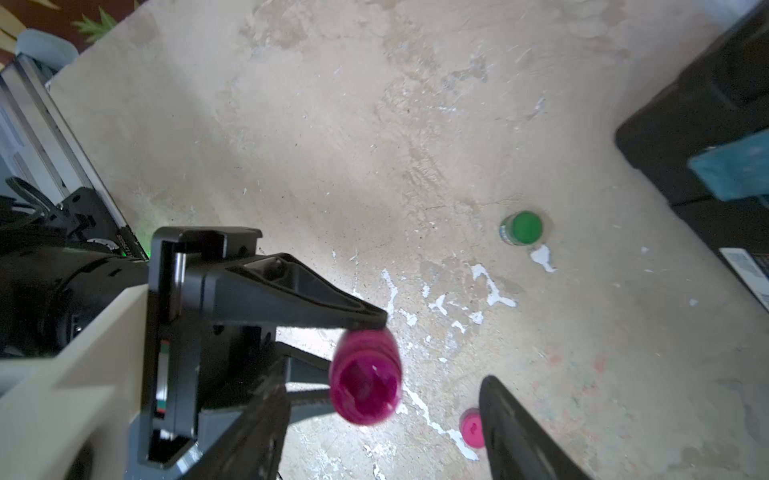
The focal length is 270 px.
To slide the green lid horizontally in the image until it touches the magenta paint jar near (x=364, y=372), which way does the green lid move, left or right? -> left
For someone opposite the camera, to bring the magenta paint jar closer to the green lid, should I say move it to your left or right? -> left
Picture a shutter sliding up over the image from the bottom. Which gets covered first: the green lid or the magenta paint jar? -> the magenta paint jar
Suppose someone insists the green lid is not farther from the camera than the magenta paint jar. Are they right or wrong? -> wrong
